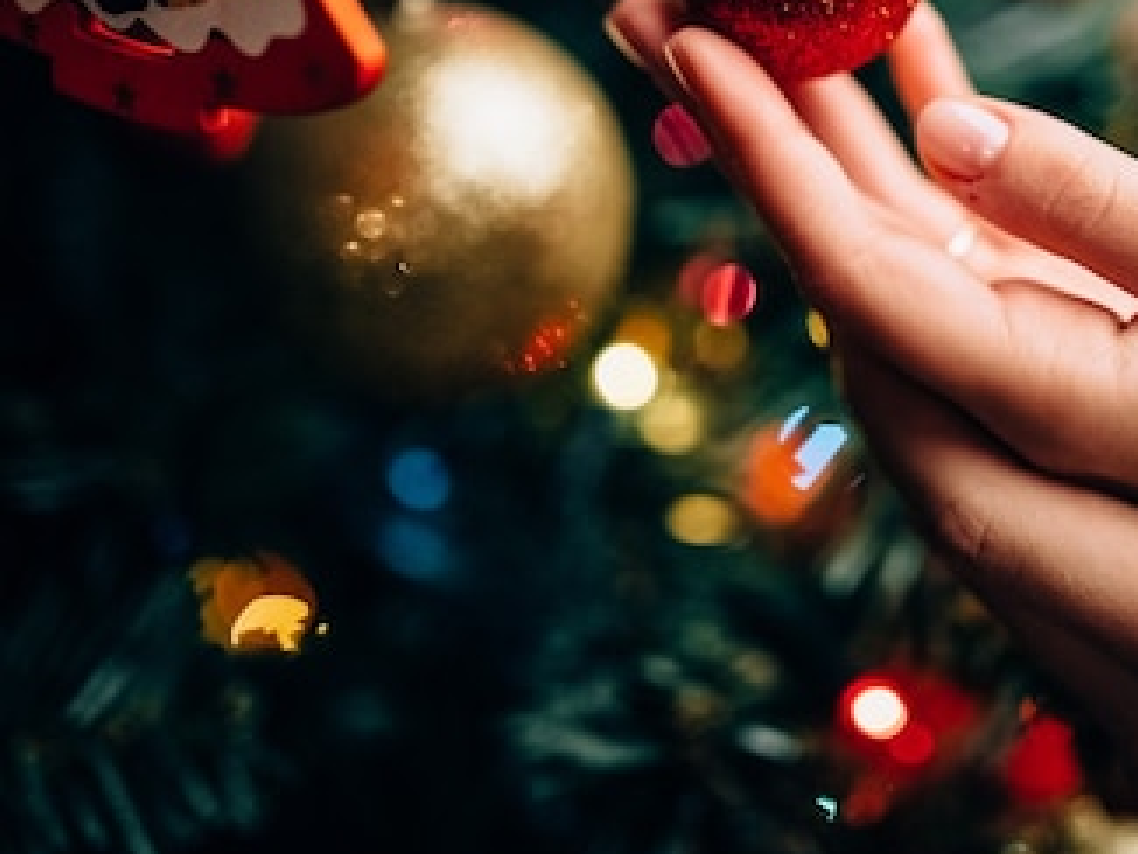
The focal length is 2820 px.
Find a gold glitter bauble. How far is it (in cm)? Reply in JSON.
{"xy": [449, 211], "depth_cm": 43.2}
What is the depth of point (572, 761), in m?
0.490
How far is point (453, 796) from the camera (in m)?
0.514
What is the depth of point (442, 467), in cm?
57.1
